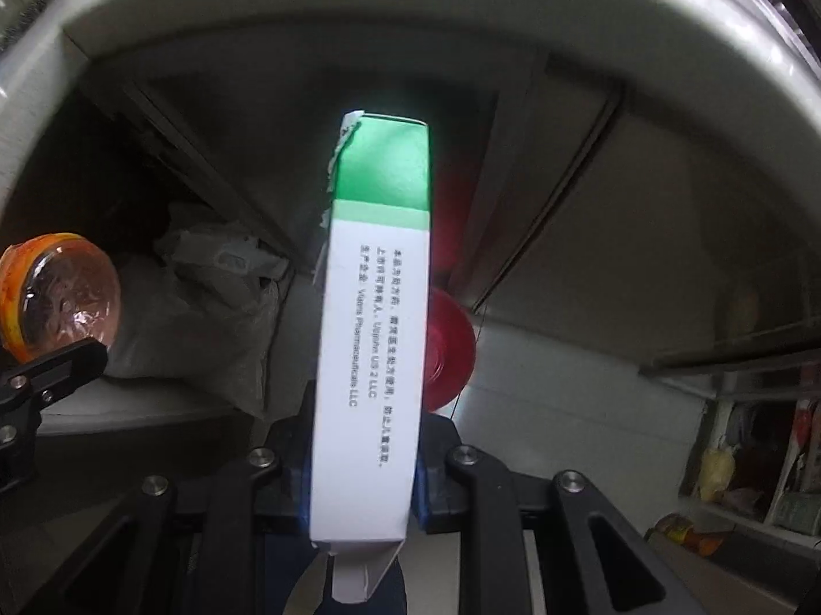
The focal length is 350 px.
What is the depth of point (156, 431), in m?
0.47
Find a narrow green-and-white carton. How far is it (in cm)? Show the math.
Position in the image: (374, 344)
Endpoints: (321, 328), (425, 336)
Size in the image = √((425 − 321)² + (336 − 328)²) = 104 px
Actual size ≈ 2.4 cm
Depth = focal length × actual size ÷ size in the image = 350 × 2.4 ÷ 104 = 8.1 cm
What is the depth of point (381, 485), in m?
0.07
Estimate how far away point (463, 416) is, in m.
0.74
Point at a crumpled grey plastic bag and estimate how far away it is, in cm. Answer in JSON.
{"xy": [209, 304], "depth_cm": 63.8}
